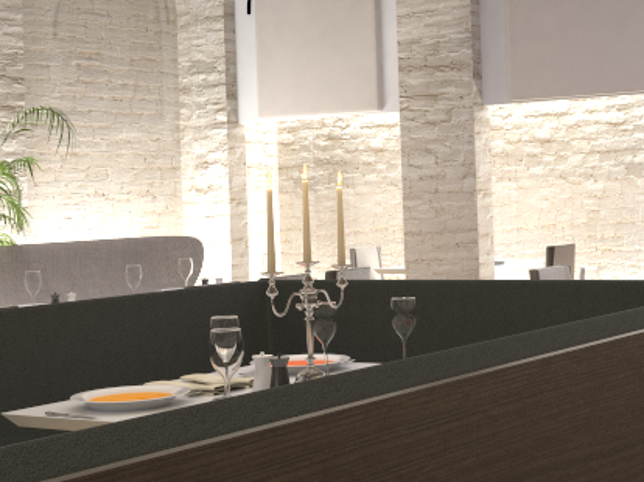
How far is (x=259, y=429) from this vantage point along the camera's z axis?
202cm

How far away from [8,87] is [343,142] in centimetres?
340

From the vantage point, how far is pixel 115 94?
10.4 meters

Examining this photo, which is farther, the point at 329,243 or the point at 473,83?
the point at 329,243

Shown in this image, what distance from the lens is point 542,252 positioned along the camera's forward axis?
36.0 ft

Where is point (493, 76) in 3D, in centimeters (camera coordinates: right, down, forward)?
(121, -116, 961)

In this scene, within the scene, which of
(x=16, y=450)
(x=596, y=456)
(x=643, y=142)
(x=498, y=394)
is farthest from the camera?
(x=643, y=142)

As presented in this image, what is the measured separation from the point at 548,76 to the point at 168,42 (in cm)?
315

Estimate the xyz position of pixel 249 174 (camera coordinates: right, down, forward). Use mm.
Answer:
(-627, -585, 12267)

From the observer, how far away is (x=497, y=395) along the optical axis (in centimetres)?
255

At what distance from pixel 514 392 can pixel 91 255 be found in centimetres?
669

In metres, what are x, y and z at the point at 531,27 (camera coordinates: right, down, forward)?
(1.44, -1.47, 9.35)

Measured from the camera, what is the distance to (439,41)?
9.72 meters

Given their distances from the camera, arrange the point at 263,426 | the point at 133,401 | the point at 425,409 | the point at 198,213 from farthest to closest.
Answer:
the point at 198,213 → the point at 133,401 → the point at 425,409 → the point at 263,426

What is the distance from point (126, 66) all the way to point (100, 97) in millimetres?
366

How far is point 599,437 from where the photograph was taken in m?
2.89

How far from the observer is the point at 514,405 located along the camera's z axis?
2598mm

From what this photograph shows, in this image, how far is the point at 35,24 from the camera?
9783 millimetres

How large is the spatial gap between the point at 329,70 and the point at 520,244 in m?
2.14

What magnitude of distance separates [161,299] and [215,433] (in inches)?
115

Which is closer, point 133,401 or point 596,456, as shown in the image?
point 596,456

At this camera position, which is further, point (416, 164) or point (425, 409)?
point (416, 164)

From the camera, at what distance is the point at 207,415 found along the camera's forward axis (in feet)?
7.06
